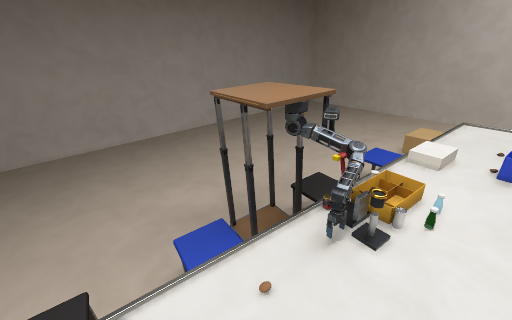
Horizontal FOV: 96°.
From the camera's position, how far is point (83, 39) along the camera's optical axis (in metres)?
4.351

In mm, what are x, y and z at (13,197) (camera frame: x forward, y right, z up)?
(3424, -3619, -560)

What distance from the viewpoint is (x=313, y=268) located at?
3.601ft

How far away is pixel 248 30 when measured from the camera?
6.118m

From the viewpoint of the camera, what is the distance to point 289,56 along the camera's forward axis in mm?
7129

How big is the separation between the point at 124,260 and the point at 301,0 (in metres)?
7.686

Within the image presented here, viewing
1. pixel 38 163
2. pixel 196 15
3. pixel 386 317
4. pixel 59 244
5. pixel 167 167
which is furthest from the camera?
pixel 196 15

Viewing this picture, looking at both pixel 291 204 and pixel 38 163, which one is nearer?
pixel 291 204

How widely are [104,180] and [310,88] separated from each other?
365.1 cm

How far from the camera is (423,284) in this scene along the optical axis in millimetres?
991

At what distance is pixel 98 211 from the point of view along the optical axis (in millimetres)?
2963

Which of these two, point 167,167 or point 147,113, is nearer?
point 167,167

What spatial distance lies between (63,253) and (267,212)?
2.131 metres

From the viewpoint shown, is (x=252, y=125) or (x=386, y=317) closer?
(x=386, y=317)

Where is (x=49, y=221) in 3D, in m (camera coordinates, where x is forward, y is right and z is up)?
(2.839, -2.555, -0.761)

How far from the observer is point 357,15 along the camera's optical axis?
6.074 m

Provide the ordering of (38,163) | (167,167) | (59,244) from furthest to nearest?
(38,163) > (167,167) > (59,244)

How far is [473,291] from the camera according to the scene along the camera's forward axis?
3.116 ft

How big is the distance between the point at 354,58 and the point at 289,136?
3.429 m

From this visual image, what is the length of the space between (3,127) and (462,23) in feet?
28.974

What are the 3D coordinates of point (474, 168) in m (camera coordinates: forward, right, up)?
(1.831, 1.744, -0.068)

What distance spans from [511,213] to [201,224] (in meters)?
2.501

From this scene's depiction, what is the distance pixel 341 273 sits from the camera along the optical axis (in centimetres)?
106.4
